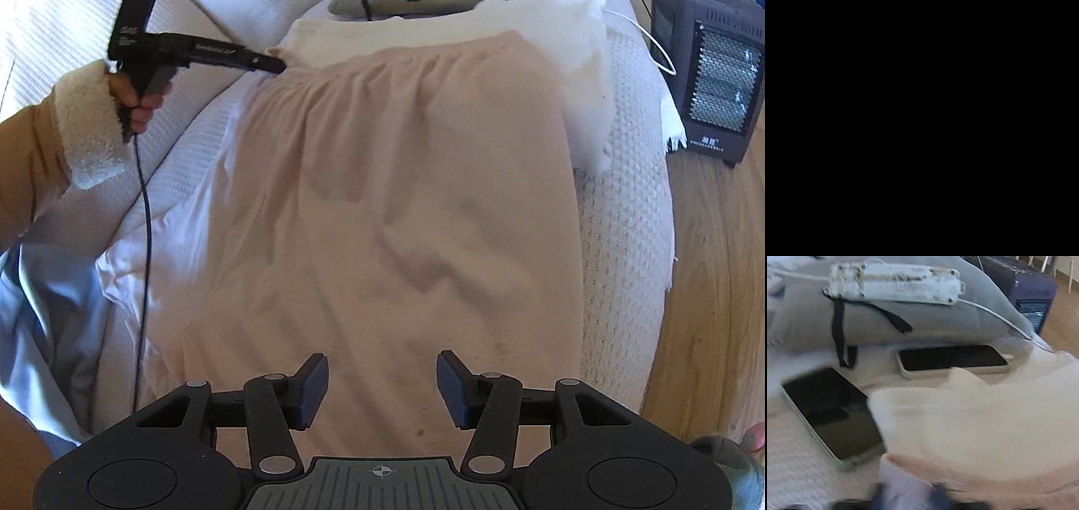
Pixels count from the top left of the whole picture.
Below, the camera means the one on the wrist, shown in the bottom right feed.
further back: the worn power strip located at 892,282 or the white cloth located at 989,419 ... the worn power strip
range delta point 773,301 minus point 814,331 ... 0.111 m
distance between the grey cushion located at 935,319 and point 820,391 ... 0.175 m
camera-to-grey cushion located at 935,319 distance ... 0.356 m
